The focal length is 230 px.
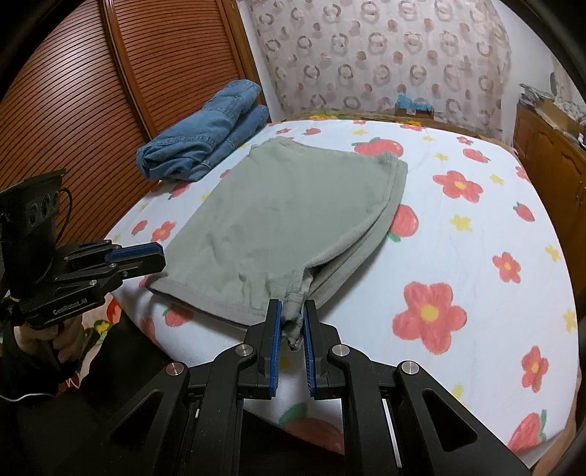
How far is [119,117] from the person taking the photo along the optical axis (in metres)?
0.61

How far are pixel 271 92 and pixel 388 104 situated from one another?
107.4 cm

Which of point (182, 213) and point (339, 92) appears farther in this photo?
point (339, 92)

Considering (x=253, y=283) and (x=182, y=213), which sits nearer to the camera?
(x=253, y=283)

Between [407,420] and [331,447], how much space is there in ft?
0.27

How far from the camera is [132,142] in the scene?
2.319 feet

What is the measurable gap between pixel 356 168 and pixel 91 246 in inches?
11.80

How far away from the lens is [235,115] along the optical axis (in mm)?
392

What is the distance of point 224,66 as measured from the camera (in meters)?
0.89

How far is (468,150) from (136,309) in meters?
0.50

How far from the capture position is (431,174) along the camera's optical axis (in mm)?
238

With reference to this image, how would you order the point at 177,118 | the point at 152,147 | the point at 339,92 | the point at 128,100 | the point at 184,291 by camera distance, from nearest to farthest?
the point at 184,291 → the point at 152,147 → the point at 128,100 → the point at 177,118 → the point at 339,92

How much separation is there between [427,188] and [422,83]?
6.027ft

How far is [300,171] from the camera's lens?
27.9cm

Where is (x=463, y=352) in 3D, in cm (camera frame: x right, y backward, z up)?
(11.4, -11.2, -6.2)

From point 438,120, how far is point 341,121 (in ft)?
5.50

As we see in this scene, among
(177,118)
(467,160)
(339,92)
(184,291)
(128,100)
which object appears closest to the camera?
(184,291)

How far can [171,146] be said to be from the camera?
349 millimetres

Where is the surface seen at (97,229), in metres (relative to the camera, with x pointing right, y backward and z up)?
(-0.737, -0.681, 0.103)

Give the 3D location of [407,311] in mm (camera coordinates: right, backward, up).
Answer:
(82, -144, -38)

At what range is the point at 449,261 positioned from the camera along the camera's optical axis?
15.9 cm

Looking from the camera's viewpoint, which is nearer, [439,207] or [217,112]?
[439,207]

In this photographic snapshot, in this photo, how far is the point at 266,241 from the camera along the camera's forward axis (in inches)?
8.46
